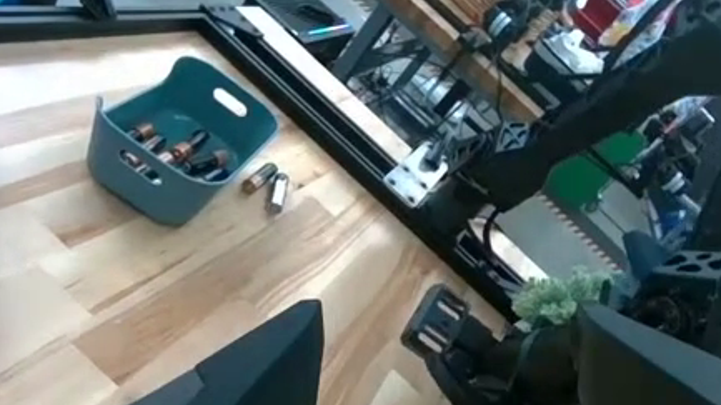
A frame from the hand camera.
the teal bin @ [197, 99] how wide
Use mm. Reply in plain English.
The width across the teal bin @ [197, 99] works out to 100 mm.
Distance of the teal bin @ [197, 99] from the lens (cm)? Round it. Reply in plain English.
The camera sees the teal bin @ [197, 99] at a depth of 50 cm.
